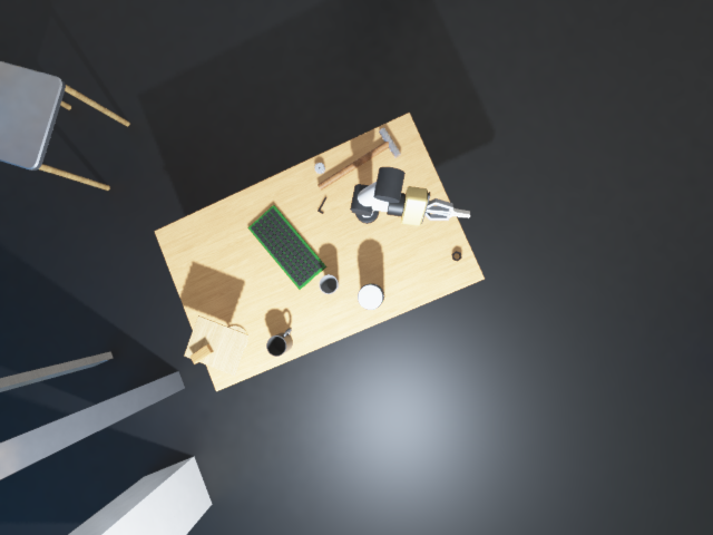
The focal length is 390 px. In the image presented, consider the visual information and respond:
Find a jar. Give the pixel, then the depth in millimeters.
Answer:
(371, 297), 1274 millimeters

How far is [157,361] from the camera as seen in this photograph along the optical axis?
2166mm

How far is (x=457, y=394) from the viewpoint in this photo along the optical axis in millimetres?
1988

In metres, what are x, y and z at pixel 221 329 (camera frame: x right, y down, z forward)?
(-0.444, 0.203, 1.295)

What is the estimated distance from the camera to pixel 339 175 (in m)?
1.406

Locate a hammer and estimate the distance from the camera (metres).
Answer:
[363,158], 1.397 metres

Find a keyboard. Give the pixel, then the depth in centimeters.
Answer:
[286,247], 142.7 centimeters

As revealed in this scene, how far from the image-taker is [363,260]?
4.624 ft

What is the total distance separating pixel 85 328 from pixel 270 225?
1.526 metres

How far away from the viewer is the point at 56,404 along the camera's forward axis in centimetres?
222.2

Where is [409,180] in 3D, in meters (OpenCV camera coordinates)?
(0.188, -0.311, 1.402)

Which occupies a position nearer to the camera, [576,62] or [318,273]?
[318,273]

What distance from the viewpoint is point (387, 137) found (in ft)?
4.559

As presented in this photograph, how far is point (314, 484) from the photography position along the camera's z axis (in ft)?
6.722

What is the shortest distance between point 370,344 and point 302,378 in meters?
0.401

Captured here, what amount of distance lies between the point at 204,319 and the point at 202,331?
0.134 ft

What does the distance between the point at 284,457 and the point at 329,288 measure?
1166 millimetres

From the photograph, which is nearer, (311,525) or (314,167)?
(314,167)

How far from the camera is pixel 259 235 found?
4.715 feet

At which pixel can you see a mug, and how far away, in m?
[279, 344], 1.427 m
